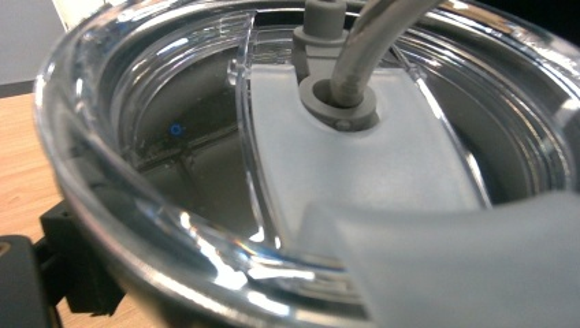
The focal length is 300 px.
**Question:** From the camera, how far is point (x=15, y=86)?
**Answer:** Point (x=15, y=86) sits about 141.0 centimetres away.

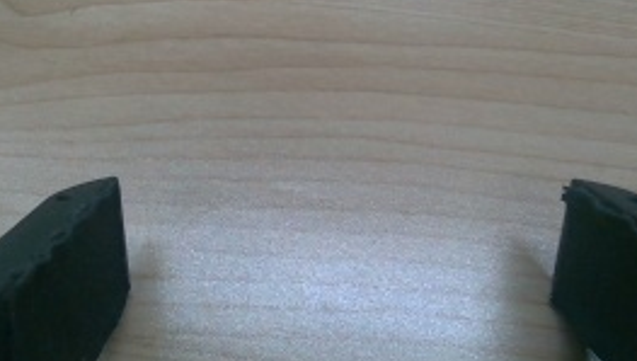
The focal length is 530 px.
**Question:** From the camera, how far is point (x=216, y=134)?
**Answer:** Point (x=216, y=134) sits about 12.0 centimetres away.

